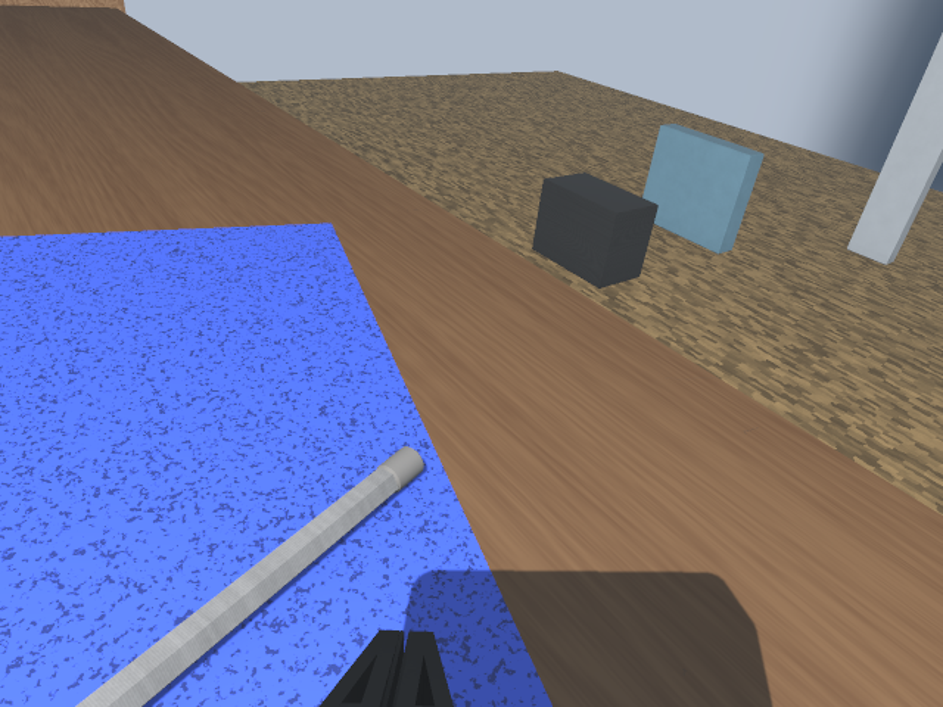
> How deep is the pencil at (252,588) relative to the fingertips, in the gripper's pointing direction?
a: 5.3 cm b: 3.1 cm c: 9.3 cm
a
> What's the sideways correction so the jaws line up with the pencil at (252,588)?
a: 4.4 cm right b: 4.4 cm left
b
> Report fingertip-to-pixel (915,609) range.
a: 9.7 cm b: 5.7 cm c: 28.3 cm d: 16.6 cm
d
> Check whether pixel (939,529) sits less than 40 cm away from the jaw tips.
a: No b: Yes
b
